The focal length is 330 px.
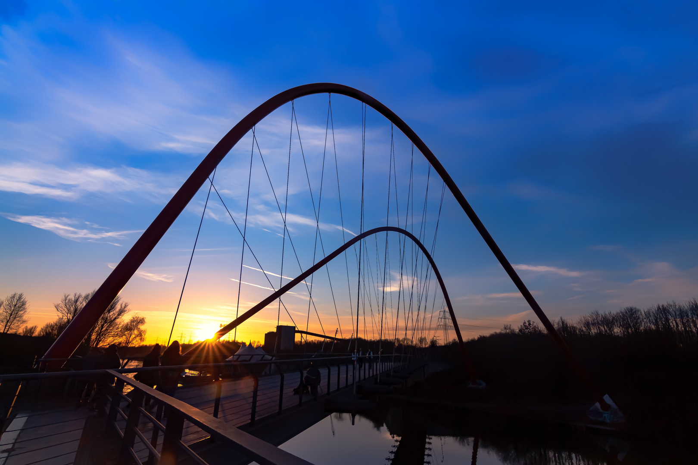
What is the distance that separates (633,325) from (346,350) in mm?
41688

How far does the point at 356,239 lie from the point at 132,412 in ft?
74.5

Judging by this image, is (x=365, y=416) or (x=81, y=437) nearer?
(x=81, y=437)

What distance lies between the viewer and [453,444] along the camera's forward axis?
23.6 metres

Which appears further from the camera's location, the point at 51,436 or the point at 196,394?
the point at 196,394

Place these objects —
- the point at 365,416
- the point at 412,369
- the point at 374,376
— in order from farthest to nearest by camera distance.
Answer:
the point at 412,369, the point at 365,416, the point at 374,376

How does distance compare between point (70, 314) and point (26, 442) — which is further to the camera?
point (70, 314)

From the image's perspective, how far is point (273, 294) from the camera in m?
18.5

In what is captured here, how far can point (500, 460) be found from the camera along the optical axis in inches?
816

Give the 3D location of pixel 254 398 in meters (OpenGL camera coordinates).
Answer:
(-1.67, -2.95, -5.90)

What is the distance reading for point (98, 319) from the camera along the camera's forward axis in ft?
24.2

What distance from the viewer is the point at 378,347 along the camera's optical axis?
52.2m

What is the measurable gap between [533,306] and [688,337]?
2696cm

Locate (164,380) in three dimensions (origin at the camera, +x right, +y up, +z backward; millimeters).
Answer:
(-2907, -2330, -5254)

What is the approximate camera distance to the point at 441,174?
75.9 ft

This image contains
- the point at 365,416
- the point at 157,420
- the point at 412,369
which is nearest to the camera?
the point at 157,420

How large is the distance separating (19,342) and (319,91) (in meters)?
30.7

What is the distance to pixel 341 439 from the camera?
17219 mm

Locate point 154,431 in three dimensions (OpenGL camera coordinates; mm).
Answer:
(-1788, -1832, -3074)

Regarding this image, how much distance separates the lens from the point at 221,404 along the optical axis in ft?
23.5

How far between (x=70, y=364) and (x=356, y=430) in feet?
60.2

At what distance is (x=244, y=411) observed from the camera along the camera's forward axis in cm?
675

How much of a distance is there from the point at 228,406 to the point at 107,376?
342cm
